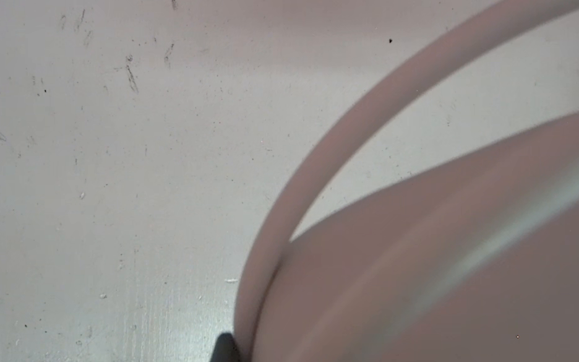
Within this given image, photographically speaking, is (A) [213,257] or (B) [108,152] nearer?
(B) [108,152]

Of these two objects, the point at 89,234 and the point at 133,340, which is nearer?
the point at 89,234

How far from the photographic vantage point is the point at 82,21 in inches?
9.43

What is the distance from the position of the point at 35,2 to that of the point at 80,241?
0.473 feet

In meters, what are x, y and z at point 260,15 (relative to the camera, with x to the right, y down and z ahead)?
(-0.020, -0.105, 0.268)

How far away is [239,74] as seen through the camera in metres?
0.272

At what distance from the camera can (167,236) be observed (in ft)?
0.920

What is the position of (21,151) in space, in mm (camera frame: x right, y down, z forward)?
(-170, -17, 245)

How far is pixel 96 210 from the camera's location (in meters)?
0.265

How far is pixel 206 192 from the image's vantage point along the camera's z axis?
0.282 m

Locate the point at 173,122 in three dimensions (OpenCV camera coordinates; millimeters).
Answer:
(-78, -37, 267)

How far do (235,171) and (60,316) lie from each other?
0.479 feet

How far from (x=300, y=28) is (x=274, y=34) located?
0.73 inches

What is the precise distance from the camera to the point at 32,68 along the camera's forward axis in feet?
0.779

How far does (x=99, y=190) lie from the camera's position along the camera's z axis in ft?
0.861

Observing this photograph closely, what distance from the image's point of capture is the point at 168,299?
0.949 feet

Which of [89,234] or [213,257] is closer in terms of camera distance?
[89,234]

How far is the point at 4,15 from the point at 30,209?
4.51 inches

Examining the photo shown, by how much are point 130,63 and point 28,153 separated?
8.3 cm

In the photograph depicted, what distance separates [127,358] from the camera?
29.0cm
